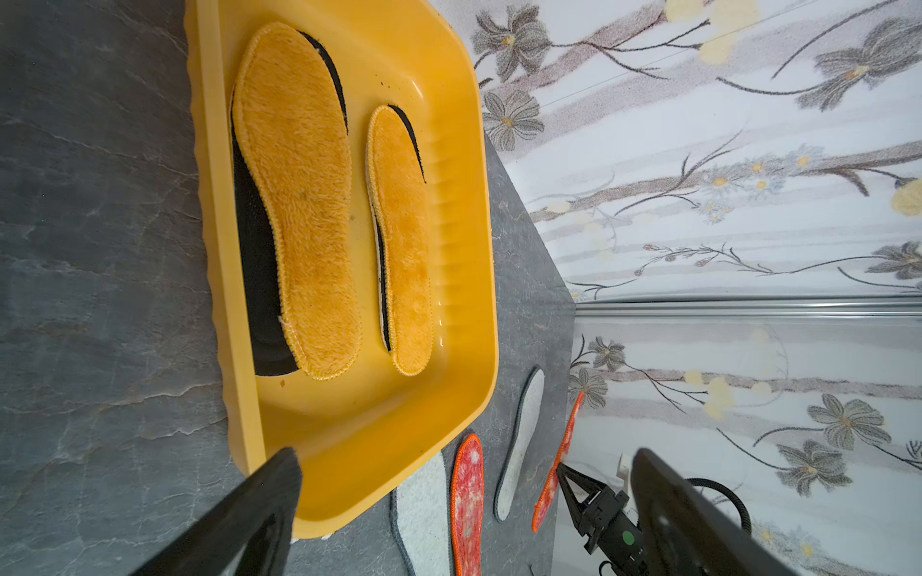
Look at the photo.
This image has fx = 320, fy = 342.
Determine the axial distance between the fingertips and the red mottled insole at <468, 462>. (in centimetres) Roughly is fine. 21
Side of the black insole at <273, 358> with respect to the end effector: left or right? left
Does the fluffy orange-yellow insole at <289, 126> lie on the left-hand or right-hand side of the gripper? left
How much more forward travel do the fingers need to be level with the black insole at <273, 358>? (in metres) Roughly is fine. 0.11
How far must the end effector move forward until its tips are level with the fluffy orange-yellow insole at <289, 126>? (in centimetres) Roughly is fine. 17
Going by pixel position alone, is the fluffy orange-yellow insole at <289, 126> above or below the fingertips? above
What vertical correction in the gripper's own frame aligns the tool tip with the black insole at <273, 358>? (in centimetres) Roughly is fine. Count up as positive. -5
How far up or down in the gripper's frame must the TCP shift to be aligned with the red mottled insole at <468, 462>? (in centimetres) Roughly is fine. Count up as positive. -29
